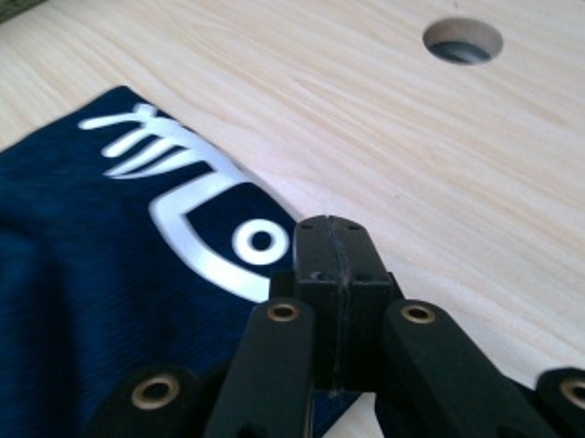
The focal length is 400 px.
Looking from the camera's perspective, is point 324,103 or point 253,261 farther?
point 324,103

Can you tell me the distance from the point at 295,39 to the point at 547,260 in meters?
0.19

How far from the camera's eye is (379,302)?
80mm

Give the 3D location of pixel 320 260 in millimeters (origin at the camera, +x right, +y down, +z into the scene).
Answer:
(6, 9, 89)

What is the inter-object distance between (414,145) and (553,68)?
0.09 metres

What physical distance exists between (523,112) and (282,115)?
126 millimetres

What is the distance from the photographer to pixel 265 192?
0.20 m

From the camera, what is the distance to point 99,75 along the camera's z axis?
0.26 meters

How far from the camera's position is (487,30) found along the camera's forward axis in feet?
0.80

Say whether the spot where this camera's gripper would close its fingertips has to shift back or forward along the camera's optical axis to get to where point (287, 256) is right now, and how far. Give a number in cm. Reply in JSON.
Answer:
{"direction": "forward", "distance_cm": 6.8}

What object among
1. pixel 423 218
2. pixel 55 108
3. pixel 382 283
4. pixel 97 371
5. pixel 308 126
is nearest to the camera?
pixel 382 283

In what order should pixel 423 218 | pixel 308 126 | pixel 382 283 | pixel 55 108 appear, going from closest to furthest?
pixel 382 283 → pixel 423 218 → pixel 308 126 → pixel 55 108

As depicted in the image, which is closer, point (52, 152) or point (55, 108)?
point (52, 152)

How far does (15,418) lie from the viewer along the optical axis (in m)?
0.14

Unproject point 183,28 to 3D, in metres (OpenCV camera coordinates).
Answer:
(-0.075, -0.132, 0.272)

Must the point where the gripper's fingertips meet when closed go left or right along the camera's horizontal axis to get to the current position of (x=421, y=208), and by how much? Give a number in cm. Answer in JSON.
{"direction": "right", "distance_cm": 5.3}

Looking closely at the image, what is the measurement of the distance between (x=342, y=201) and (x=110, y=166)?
0.422 feet

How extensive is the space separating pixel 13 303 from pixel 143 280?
55 mm

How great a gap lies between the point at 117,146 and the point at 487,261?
200 mm

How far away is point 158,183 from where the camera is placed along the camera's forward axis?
0.681ft

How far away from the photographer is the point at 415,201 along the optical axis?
7.47 inches

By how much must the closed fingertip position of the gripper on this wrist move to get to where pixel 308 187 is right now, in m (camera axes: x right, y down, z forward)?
(0.001, -0.022, 0.087)

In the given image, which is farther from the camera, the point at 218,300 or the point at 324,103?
the point at 324,103

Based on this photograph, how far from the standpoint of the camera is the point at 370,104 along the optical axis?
0.719 feet

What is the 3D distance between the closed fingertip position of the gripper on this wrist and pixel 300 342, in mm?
49

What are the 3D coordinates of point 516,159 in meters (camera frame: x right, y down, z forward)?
(0.109, -0.029, 0.194)

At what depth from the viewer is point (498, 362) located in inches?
6.13
